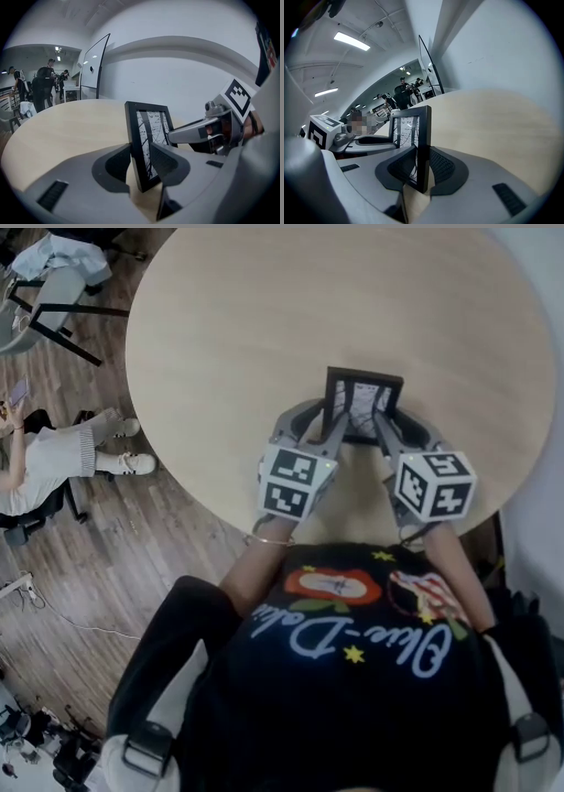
the spot at pixel 149,72 to the whiteboard at 94,65 straight line:
0.95 m
larger camera distance the spot at pixel 198,80 or the whiteboard at 94,65:
the whiteboard at 94,65
the spot at pixel 151,123 to the spot at pixel 136,138 dist:
0.04 m
the spot at pixel 149,72 depth value:
0.72 m
the spot at pixel 151,123 or the spot at pixel 139,82 farther away:
the spot at pixel 139,82
depth of the spot at pixel 179,129:
0.11 m
less depth (the spot at pixel 100,134 vs the spot at pixel 136,138):
the spot at pixel 136,138
the spot at pixel 139,82 / the spot at pixel 198,80 distance:
0.66 m
